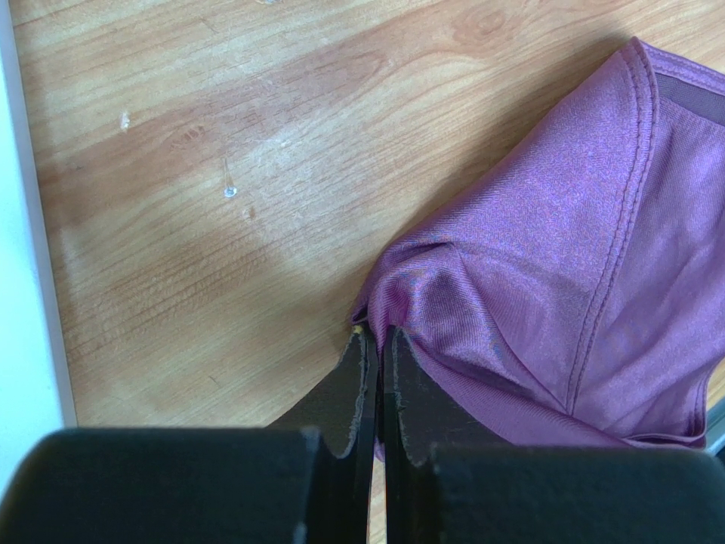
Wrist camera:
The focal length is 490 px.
**Question:** The spot at 595,267 — depth, in mm? Digits only.
**Answer:** 185

**Question:** Tell me the distance from the viewpoint to the spot at 84,464. (in mm) Digits only.
**Answer:** 32

**Question:** Of the spot at 667,154 and the spot at 316,279, which lies nearer to the camera?
**Answer:** spot at 316,279

**Question:** How far back from the lens is the spot at 44,76, in mm? Digits only.
**Answer:** 100

**Question:** Tell me the distance from the viewpoint to the spot at 395,187. (in mm) Digits only.
**Answer:** 143

